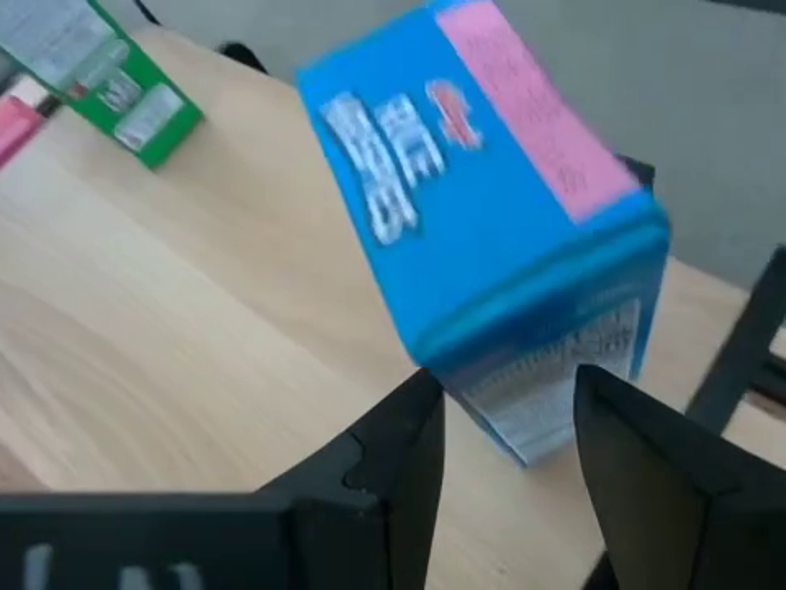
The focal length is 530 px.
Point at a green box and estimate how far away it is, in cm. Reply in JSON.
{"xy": [59, 35], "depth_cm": 22.5}
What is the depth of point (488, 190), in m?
0.08
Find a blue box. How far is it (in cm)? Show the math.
Position in the image: (511, 226)
Edges: (385, 297), (587, 130)
Size in pixels = √((587 − 385)² + (297 − 130)²) = 262 px
True size ≈ 4.1 cm
Depth = focal length × true size ÷ size in pixels = 530 × 4.1 ÷ 262 = 8.3 cm
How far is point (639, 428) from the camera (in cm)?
7.5
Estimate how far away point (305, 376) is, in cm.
21.6
